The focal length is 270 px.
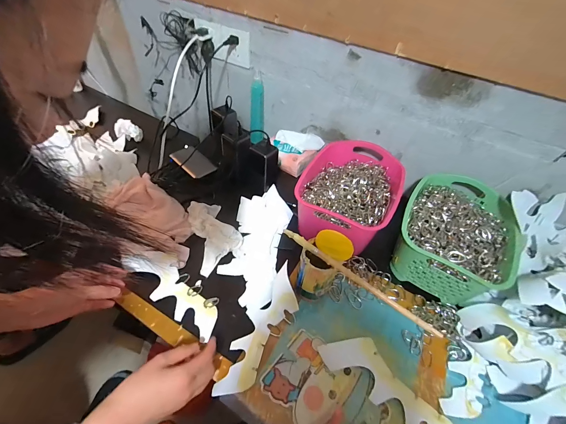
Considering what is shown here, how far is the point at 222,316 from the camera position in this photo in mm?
481

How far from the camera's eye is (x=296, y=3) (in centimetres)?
56.7

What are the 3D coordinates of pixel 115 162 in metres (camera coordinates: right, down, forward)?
(-0.386, -0.115, 0.617)

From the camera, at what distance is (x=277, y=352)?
445mm

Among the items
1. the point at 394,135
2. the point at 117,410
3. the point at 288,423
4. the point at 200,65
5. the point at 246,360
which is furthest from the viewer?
the point at 200,65

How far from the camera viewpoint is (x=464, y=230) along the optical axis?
533mm

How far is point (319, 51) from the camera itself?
0.613 metres

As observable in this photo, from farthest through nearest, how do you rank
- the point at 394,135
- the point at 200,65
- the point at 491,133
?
1. the point at 200,65
2. the point at 394,135
3. the point at 491,133

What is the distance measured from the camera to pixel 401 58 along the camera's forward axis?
0.540m

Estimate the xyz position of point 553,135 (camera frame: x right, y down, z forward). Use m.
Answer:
(0.495, -0.141, 0.490)

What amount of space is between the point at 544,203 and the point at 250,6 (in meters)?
0.782

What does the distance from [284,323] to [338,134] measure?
1.674ft

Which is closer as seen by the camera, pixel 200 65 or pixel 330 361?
pixel 330 361

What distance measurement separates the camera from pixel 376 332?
489 mm

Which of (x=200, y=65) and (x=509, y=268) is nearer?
(x=509, y=268)

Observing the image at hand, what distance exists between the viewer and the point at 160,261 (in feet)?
1.706

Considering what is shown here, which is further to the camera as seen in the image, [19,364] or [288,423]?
[19,364]

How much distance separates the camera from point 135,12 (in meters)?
0.776

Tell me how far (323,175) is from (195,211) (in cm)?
30.5

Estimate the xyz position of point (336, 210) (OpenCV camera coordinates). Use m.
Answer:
(0.112, -0.002, 0.559)

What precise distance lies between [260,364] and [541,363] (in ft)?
1.411

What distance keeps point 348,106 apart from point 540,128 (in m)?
0.370

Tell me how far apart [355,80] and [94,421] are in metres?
0.722
